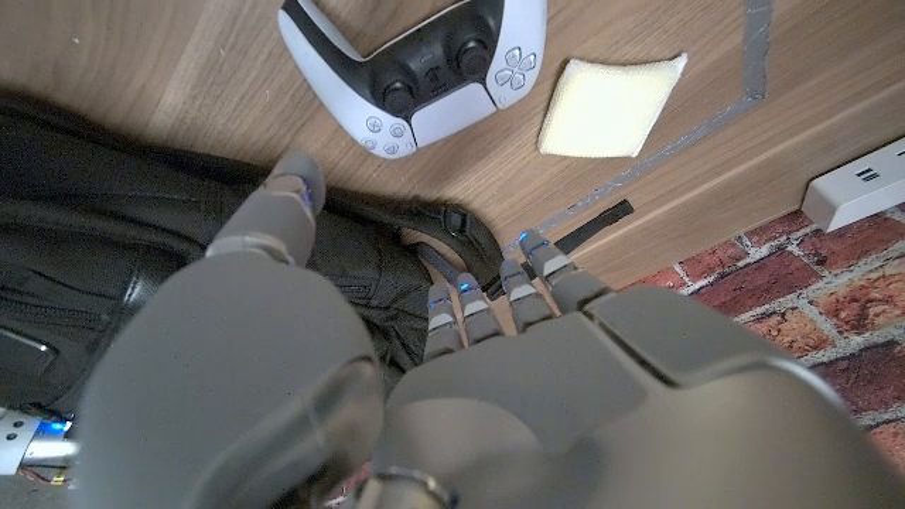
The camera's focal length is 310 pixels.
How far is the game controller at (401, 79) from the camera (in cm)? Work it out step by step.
Physical size ≈ 14.8 cm
Edges: (307, 79), (535, 79)
Size in pixels = 535 − 307 = 228 px
Depth = focal length × physical size / size in pixels = 310 × 14.8 / 228 = 20.1 cm
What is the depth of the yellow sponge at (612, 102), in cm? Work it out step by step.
Physical size ≈ 7.6 cm
Edges: (612, 65), (612, 156)
Size in pixels = 156 − 65 = 91 px
Depth = focal length × physical size / size in pixels = 310 × 7.6 / 91 = 25.9 cm
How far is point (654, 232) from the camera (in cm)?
45.6
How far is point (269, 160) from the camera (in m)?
0.275
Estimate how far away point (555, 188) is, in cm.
35.8
